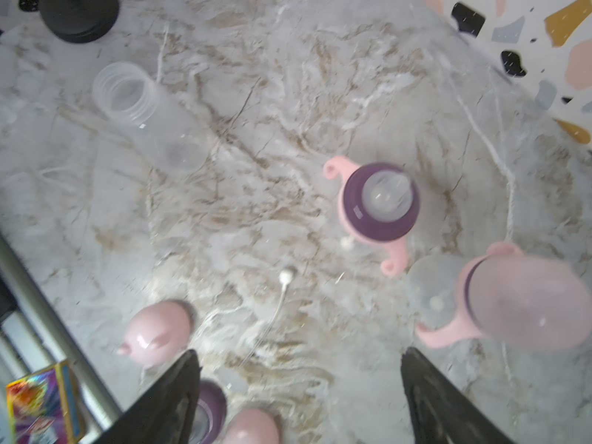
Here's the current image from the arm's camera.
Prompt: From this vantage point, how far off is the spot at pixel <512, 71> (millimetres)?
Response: 398 millimetres

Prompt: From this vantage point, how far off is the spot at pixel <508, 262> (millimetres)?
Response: 190 millimetres

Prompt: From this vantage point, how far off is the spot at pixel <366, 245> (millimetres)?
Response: 347 millimetres

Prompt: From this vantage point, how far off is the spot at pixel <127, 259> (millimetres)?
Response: 349 millimetres

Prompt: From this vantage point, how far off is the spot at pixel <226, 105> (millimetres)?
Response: 383 millimetres

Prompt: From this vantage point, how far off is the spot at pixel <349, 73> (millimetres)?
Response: 389 millimetres

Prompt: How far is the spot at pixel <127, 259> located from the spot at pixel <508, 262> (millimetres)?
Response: 429 millimetres

